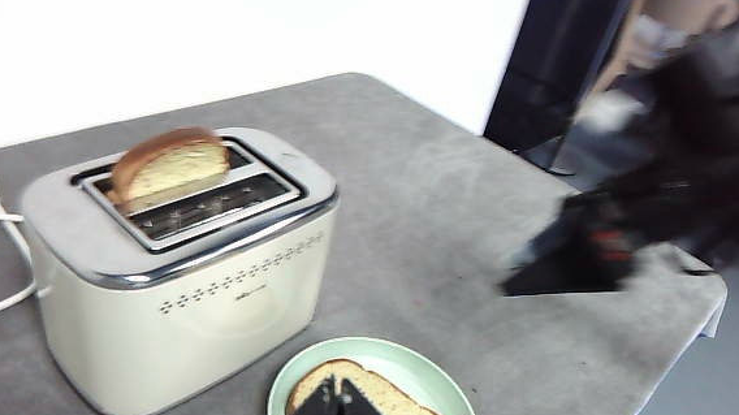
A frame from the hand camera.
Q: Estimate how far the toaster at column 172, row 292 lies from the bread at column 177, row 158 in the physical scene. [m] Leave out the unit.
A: 0.113
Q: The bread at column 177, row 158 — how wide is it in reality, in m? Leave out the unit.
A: 0.041
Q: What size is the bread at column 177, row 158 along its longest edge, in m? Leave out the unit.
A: 0.094
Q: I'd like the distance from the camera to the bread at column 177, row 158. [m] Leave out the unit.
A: 0.467
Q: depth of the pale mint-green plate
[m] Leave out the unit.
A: 0.609
